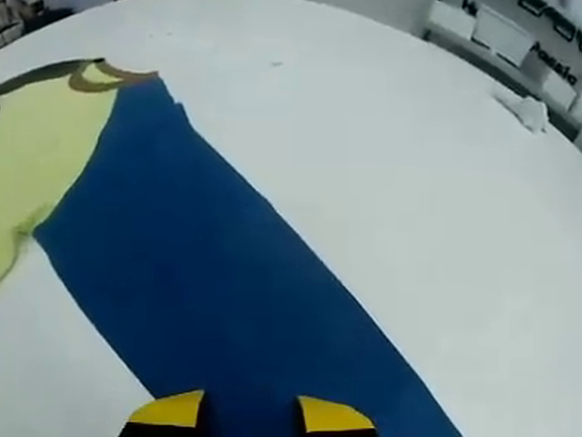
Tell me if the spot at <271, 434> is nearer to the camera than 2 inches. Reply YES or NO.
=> NO.
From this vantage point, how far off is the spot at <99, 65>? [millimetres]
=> 315 millimetres.
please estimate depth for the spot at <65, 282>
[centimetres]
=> 14.0 centimetres.
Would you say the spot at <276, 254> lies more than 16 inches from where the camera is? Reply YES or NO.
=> NO.
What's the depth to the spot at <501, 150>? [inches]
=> 14.1 inches.
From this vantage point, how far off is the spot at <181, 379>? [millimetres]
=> 124 millimetres.
